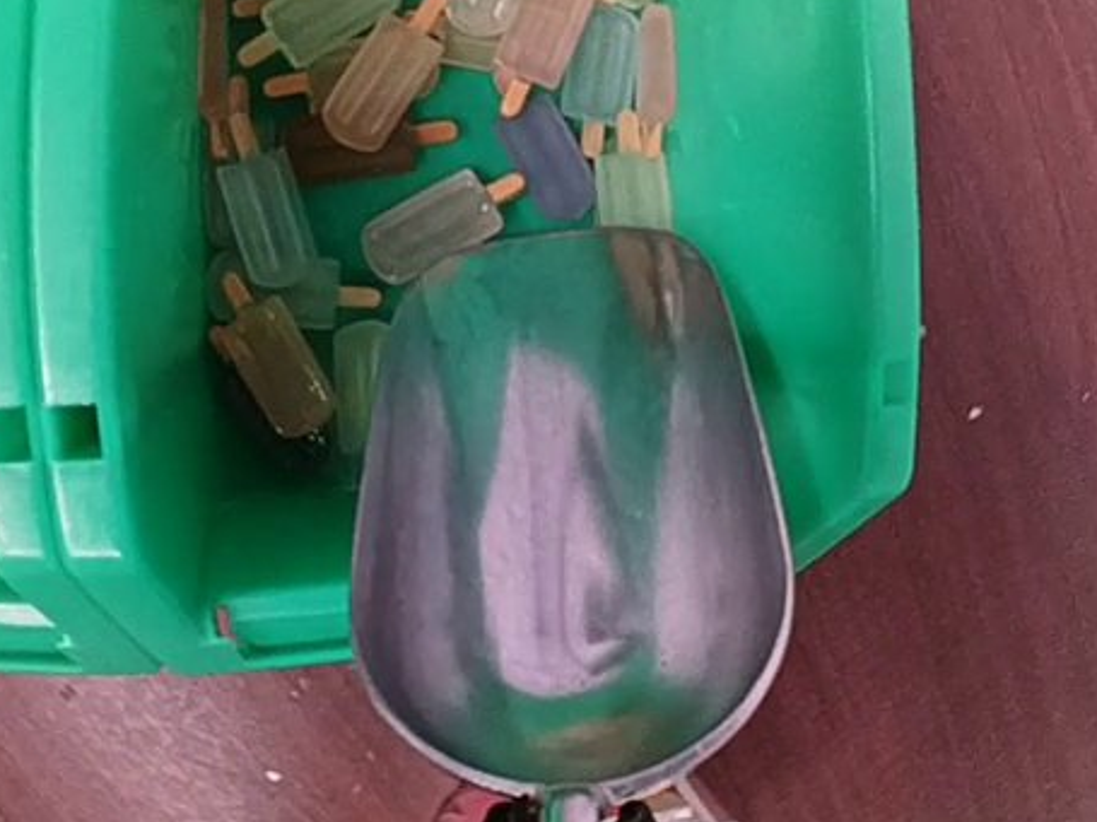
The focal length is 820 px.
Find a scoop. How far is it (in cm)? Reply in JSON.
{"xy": [575, 560], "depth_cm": 9.8}
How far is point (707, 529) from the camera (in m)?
0.102
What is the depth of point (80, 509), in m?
0.090
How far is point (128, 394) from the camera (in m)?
0.094
